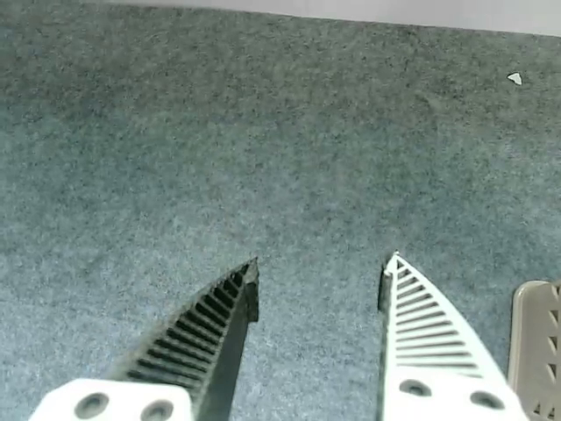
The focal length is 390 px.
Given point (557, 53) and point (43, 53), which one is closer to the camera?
point (557, 53)

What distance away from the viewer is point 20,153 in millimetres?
357

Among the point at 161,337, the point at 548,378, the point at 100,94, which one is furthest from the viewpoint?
the point at 100,94

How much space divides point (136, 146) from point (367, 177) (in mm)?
201

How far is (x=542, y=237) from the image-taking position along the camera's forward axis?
0.968ft

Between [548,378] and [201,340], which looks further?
[548,378]

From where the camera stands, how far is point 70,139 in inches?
14.02

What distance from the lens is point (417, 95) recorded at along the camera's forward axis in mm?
337

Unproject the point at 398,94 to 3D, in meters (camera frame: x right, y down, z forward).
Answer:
(0.101, -0.099, 0.339)

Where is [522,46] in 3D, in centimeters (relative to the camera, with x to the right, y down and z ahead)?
(20.9, -14.0, 34.1)

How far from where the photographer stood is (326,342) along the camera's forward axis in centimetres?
28.7

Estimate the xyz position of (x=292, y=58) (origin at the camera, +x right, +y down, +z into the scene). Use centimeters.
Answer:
(1.1, -13.7, 35.9)

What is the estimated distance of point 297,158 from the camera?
0.331m

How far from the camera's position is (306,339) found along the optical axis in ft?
0.949

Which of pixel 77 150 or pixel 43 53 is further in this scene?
pixel 43 53

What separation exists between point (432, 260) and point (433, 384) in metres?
0.238

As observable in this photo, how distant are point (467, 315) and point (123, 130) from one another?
318 mm

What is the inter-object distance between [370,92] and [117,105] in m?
0.227

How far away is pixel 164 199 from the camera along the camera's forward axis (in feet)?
1.088

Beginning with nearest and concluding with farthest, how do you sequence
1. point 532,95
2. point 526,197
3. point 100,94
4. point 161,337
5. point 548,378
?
point 161,337 → point 548,378 → point 526,197 → point 532,95 → point 100,94

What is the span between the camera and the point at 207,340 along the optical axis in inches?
3.81

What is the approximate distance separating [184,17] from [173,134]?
124 mm

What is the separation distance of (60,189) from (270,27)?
23.8cm
